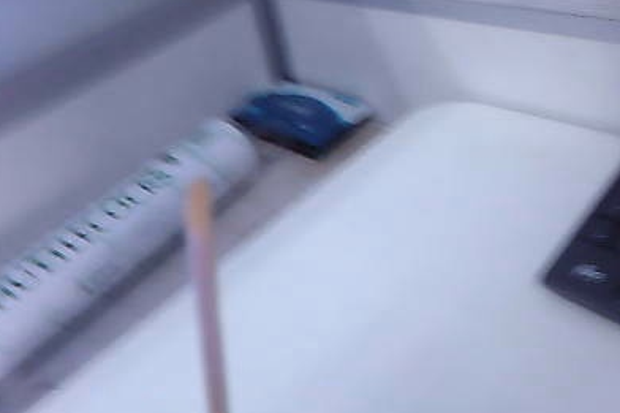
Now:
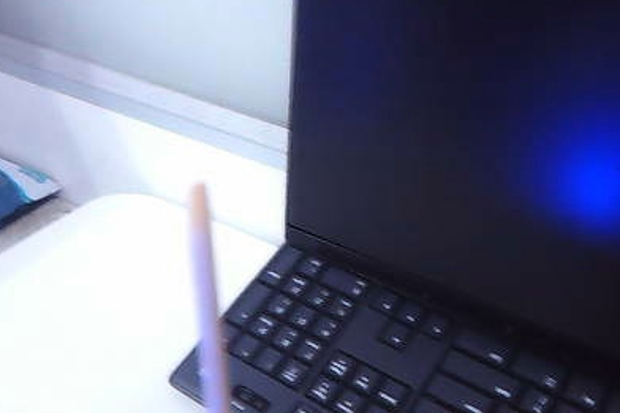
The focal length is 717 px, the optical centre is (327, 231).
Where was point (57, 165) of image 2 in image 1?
[368, 86]
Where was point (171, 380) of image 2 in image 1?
[547, 281]
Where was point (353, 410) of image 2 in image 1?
out of view
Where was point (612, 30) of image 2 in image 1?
out of view
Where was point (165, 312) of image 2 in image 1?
[518, 215]
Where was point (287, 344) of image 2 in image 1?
out of view
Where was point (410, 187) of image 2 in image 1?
out of view
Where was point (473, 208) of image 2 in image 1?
out of view
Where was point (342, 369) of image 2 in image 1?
out of view
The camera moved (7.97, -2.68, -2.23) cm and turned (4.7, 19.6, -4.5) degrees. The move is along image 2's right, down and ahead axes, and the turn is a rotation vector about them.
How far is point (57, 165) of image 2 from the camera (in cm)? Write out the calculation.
In image 1: (368, 86)
Lens distortion: small
With the camera's turn undone = (368, 86) rotated by (-4.7, -19.6, 4.5) degrees = (128, 136)
Shift in x = 128 - 57 = 71 px
Pixels from centre = 128 - 327 = -199 px
Depth = (focal length · move right - pixels from centre · move ahead) / shift = (717 · 7.97 - (-199) · (-2.23)) / 71 = (5714.49 - 443.77) / 71 = 5270.72 / 71 = 74.2 cm
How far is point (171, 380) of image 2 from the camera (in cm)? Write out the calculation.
In image 1: (547, 281)
Lens distortion: small
With the camera's turn undone = (547, 281) rotated by (-4.7, -19.6, 4.5) degrees = (289, 345)
Shift in x = 289 - 171 = 118 px
Pixels from centre = 289 - 327 = -38 px
Depth = (focal length · move right - pixels from centre · move ahead) / shift = (717 · 7.97 - (-38) · (-2.23)) / 118 = (5714.49 - 84.74) / 118 = 5629.75 / 118 = 47.7 cm
